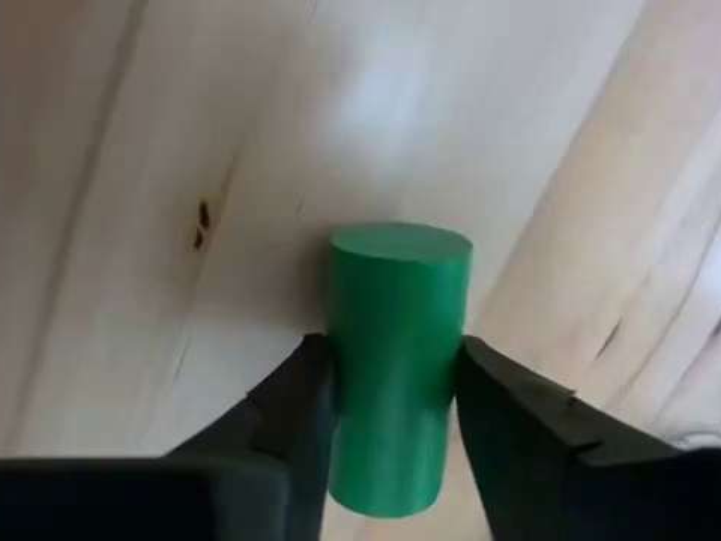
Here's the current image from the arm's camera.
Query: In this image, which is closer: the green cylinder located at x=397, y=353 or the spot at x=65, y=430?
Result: The green cylinder located at x=397, y=353.
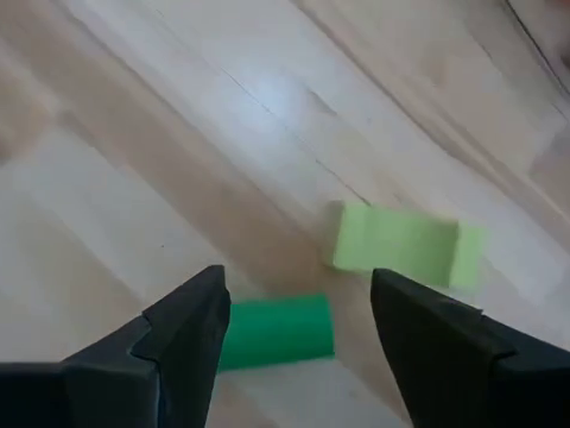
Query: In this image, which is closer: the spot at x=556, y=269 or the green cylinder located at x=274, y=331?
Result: The green cylinder located at x=274, y=331.
